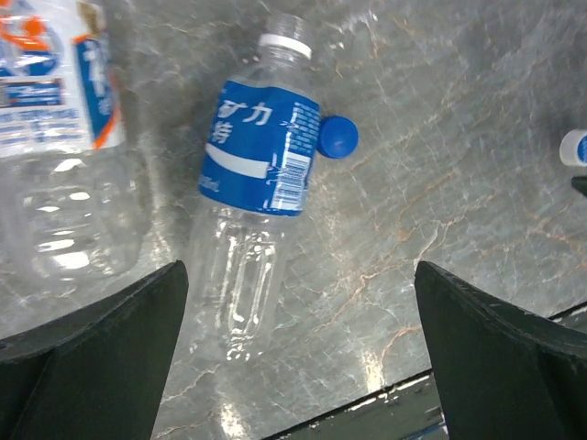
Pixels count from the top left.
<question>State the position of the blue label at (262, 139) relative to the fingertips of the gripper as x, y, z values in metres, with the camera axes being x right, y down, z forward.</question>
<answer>(-0.021, -0.062, 0.063)</answer>
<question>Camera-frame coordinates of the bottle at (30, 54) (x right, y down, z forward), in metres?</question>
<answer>(-0.122, -0.074, 0.174)</answer>
